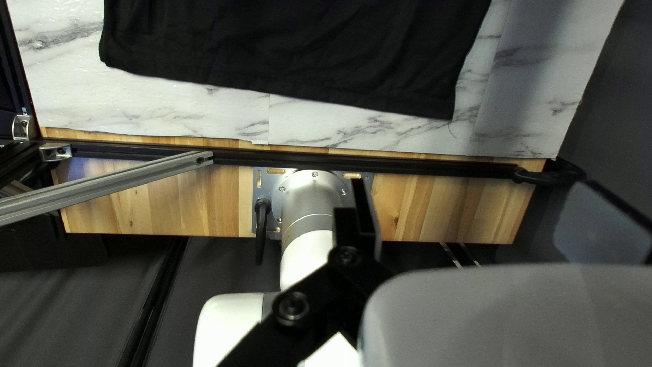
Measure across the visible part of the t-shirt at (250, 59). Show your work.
Physical span: about 47.2 cm
Endpoints: (101, 59), (464, 59)
Span in the image = 464 - 101 = 363 px
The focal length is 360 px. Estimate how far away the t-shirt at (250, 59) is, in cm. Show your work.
Distance from the camera = focal length * physical span / span in the image = 360 * 47.2 / 363 = 46.8 cm
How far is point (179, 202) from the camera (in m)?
0.562
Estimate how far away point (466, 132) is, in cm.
54.3
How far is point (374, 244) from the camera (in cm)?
11.2
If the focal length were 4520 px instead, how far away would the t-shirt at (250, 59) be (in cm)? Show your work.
Distance from the camera = focal length * physical span / span in the image = 4520 * 47.2 / 363 = 587.7 cm
